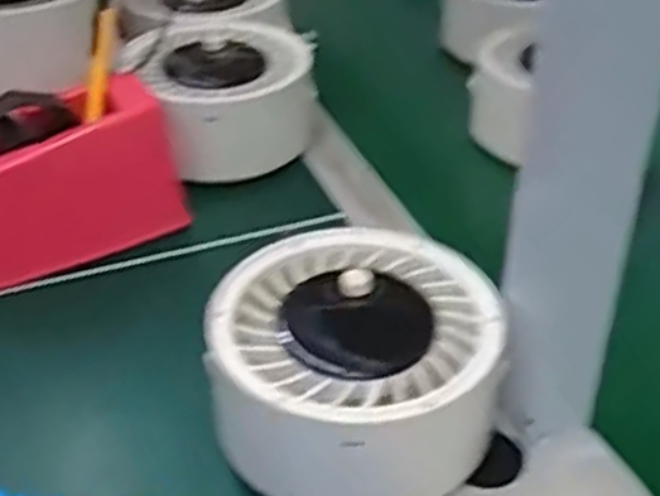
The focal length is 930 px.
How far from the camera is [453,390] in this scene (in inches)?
16.13

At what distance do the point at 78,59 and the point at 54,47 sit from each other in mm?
27

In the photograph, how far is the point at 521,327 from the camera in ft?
1.482

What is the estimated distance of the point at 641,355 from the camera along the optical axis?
0.630 metres

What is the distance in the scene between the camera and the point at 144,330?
0.627 meters

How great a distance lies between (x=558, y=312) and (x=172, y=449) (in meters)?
0.327

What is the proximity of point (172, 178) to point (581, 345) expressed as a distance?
310 mm

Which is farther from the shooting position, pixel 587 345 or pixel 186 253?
pixel 186 253

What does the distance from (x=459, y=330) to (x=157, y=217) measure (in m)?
0.286

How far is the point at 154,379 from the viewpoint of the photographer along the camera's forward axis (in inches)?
25.28

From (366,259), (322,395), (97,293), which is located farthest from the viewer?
(97,293)

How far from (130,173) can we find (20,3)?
0.417 feet

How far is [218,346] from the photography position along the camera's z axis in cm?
44.1

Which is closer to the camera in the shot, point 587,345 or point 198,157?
point 587,345

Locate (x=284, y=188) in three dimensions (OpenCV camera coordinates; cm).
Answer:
(-3.3, -4.3, 67.7)

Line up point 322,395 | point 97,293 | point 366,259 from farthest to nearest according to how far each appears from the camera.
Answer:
1. point 97,293
2. point 366,259
3. point 322,395

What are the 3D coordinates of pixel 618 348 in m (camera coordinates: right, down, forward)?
(0.199, 0.069, 0.637)

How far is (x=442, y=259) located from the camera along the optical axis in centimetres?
48.7

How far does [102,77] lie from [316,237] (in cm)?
19.9

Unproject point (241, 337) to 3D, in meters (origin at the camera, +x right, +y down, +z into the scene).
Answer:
(-0.042, 0.042, 0.443)

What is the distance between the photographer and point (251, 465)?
0.429 metres

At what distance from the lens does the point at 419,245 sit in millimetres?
497

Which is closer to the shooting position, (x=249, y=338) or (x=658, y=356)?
(x=249, y=338)
